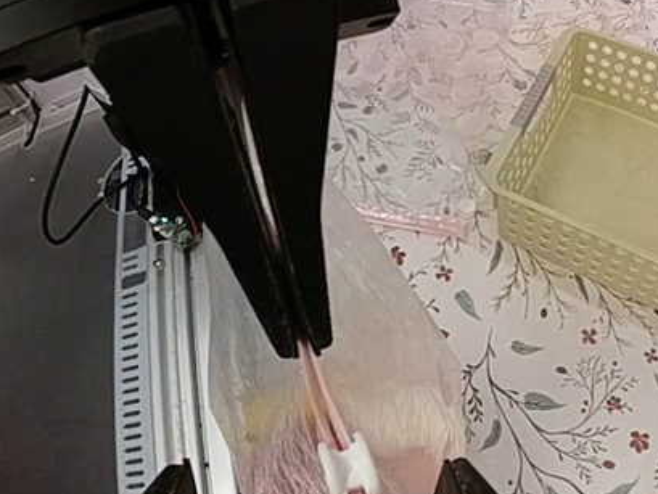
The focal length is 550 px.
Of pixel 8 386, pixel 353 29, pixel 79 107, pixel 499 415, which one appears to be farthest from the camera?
pixel 79 107

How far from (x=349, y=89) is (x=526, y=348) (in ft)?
1.118

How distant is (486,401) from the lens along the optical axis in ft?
1.296

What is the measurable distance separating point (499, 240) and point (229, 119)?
0.398m

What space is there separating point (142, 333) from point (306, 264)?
1.404 feet

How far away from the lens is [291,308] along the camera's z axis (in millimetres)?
117

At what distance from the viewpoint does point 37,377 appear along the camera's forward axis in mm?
496

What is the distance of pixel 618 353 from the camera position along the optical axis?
1.263 ft

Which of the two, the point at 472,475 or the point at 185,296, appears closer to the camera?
the point at 472,475

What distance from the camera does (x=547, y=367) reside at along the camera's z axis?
0.395m

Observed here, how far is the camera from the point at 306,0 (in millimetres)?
87

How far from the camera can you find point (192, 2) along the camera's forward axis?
0.086m

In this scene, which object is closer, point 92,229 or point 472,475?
point 472,475

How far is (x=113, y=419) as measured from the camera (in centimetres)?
45.6

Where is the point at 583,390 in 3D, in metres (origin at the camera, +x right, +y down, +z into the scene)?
(0.193, 0.111, 0.379)

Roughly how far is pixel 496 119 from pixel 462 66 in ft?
0.287

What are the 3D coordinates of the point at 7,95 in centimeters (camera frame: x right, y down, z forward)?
(-46.2, -21.1, 67.2)

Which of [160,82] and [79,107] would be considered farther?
[79,107]

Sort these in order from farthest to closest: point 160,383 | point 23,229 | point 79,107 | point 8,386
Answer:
point 79,107 → point 23,229 → point 8,386 → point 160,383

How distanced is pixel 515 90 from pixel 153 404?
0.466 meters

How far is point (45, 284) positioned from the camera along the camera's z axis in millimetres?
555

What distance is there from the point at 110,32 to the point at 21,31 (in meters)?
0.018

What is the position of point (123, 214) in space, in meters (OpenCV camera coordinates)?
(-0.227, -0.034, 0.577)
